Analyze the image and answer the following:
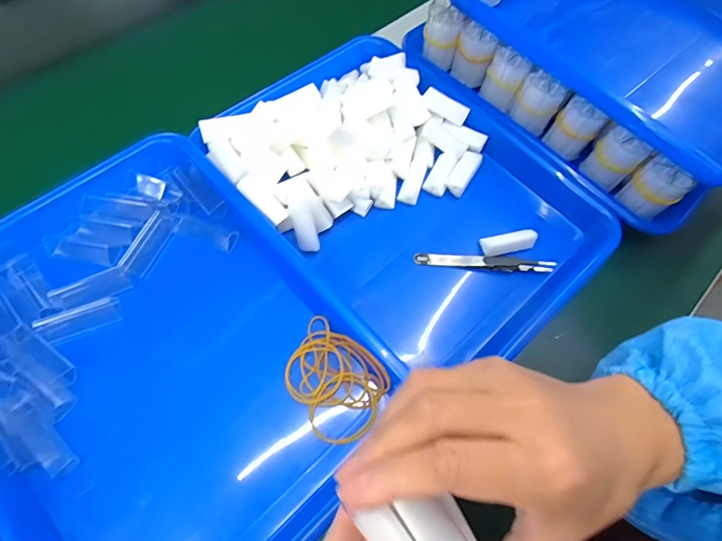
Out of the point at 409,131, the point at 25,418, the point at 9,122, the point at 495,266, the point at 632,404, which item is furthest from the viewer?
the point at 9,122

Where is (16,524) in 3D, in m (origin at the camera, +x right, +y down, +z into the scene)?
(-0.207, 0.153, 0.249)

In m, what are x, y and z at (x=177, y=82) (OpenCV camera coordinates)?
(-0.531, -0.545, 1.197)

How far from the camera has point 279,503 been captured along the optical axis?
10.99 inches

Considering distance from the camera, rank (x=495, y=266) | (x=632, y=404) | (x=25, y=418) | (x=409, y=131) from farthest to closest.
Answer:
1. (x=409, y=131)
2. (x=495, y=266)
3. (x=25, y=418)
4. (x=632, y=404)

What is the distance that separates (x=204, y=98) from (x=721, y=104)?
123.0 centimetres

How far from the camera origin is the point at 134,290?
0.33 meters

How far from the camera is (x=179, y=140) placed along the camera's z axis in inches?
14.38

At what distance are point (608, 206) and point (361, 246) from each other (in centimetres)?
22.4

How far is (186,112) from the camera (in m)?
1.24

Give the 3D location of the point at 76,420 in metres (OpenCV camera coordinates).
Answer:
(-0.197, 0.104, 0.286)

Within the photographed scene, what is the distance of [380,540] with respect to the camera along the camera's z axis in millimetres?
183

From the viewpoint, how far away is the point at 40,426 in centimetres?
27.8

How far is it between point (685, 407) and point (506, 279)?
16.9 cm

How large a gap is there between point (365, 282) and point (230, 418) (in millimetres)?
148

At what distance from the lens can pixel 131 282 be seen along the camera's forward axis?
332 millimetres

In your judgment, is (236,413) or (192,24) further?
(192,24)

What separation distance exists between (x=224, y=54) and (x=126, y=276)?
107.2cm

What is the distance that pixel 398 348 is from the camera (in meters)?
0.33

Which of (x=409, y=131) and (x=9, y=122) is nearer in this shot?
(x=409, y=131)

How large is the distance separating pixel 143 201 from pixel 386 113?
22.9 centimetres

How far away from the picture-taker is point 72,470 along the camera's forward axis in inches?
10.75

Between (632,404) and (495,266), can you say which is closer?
(632,404)
